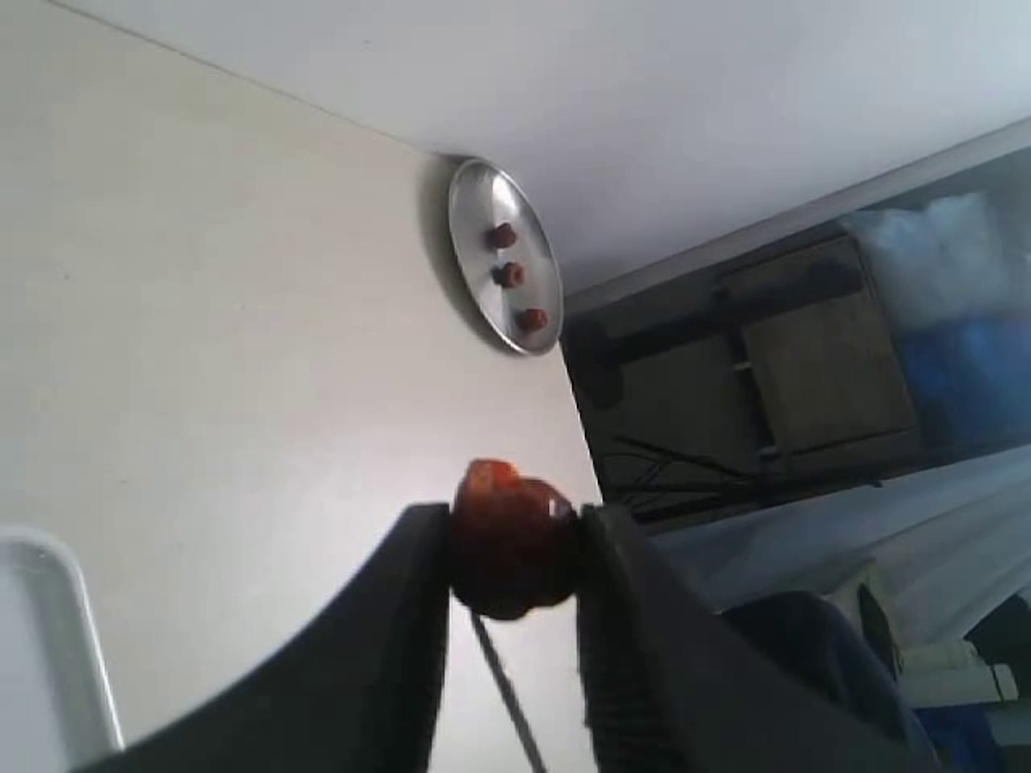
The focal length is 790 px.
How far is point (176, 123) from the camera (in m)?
0.50
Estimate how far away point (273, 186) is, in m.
0.56
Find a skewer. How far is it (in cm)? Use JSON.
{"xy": [503, 685], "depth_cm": 60.3}
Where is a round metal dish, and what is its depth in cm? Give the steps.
Pixel: (476, 227)
Edges: (462, 163), (546, 351)
Size in the image = √((546 − 462)² + (351 − 163)²) = 206 px
True size ≈ 20.6 cm
Depth = focal length × true size ÷ size in the image = 790 × 20.6 ÷ 206 = 79.0 cm
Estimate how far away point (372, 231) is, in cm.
64.1
